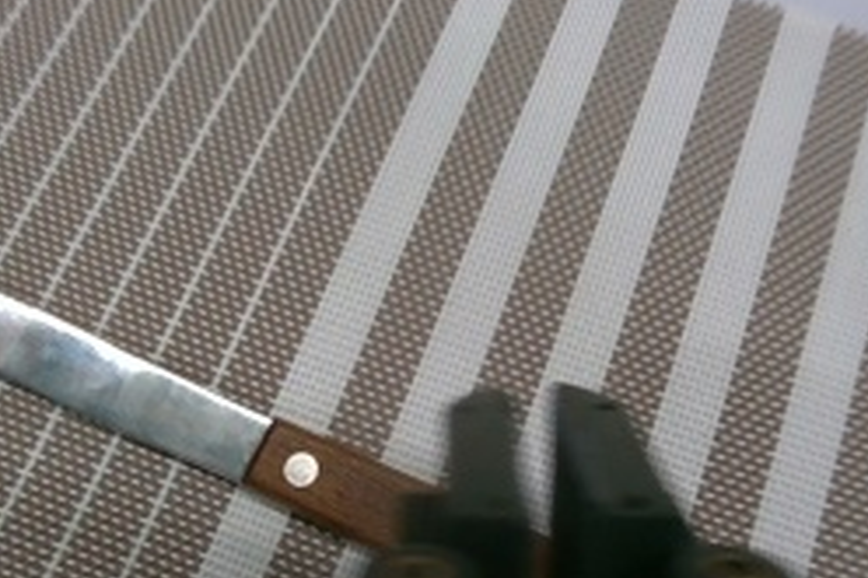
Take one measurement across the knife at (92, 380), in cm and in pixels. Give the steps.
True size ≈ 1.4 cm
Opposite edges: (78, 412), (108, 345)
Apparent size = √((108 − 78)² + (412 − 345)²) = 73 px
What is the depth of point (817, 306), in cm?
15.0
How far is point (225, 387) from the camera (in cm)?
14.4
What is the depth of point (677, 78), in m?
0.162
